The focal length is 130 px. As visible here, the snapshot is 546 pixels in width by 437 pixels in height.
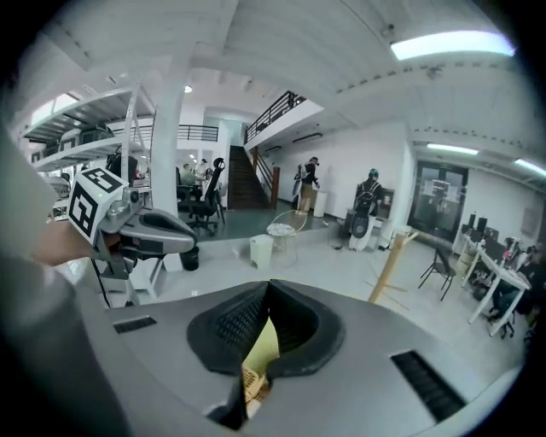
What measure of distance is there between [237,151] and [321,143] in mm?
4108

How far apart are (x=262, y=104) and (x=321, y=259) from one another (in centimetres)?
738.7

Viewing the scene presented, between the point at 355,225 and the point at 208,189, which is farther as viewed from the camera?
the point at 355,225

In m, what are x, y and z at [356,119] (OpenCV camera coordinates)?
(1.873, -2.091, 2.148)

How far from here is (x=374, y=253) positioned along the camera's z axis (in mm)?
2158

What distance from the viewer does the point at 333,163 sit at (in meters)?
3.276

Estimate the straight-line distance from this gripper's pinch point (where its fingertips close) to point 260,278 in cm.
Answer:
158.1

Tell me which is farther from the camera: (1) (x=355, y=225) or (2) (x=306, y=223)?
(2) (x=306, y=223)

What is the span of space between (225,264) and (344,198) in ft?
10.245

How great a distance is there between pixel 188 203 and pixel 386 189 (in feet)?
11.543

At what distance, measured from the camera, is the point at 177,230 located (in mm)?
174

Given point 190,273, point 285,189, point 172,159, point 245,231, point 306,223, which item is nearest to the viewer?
point 172,159

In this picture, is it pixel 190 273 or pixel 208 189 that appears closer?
pixel 190 273

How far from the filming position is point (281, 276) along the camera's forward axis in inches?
61.06

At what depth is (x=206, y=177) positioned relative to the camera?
11.163 feet

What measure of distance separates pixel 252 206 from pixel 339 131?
10.767 feet

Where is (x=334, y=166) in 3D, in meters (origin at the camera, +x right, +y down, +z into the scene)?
(1.774, -1.357, 3.254)

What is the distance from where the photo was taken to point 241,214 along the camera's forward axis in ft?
9.898

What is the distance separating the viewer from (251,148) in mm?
5294

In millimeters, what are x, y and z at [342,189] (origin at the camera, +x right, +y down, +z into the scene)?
(1889, -654, 3127)

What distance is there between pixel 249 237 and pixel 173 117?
1.818 m

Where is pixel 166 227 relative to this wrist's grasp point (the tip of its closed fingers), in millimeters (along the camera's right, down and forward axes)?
(-163, -32, 68)

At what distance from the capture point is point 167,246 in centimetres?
14.7

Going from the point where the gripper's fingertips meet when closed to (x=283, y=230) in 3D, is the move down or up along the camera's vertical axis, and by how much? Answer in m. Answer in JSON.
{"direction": "down", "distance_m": 0.176}

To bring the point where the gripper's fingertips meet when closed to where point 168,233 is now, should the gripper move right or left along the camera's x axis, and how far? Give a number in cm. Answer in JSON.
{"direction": "left", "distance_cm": 13.7}

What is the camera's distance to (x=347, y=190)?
9.821 feet

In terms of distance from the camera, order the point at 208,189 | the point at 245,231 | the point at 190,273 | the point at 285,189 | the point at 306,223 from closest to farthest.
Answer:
the point at 190,273 → the point at 208,189 → the point at 245,231 → the point at 306,223 → the point at 285,189
